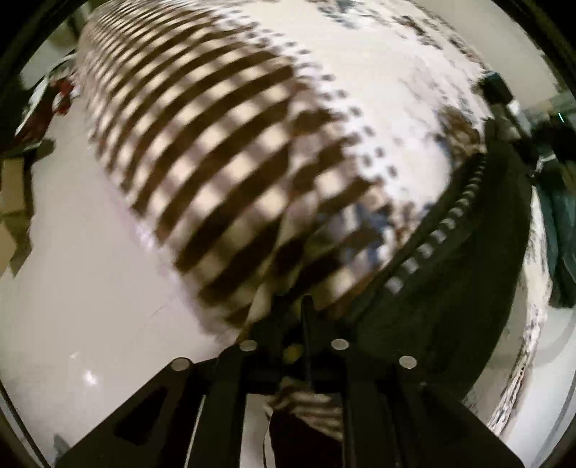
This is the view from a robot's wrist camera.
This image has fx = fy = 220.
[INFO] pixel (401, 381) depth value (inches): 2
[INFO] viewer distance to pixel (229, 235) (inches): 6
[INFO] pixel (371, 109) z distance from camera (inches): 7
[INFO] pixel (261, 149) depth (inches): 6
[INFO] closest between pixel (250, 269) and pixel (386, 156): pixel (250, 269)
